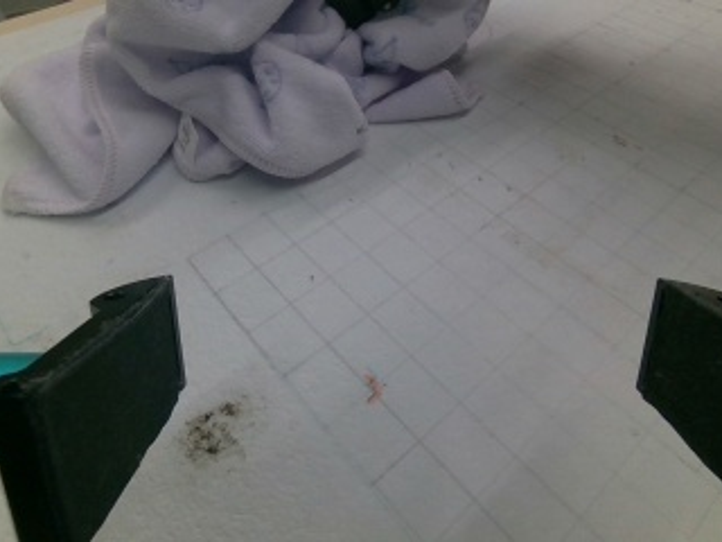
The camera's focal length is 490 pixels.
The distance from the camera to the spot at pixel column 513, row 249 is 0.209 metres.
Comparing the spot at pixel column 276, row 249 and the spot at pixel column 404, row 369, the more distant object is the spot at pixel column 276, row 249.
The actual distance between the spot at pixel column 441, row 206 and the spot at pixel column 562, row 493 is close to 0.127 metres.
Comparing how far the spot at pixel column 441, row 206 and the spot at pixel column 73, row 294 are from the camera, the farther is the spot at pixel column 441, row 206.
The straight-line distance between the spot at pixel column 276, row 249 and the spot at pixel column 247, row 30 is 0.095 metres.
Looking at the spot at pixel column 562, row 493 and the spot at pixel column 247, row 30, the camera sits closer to the spot at pixel column 562, row 493.
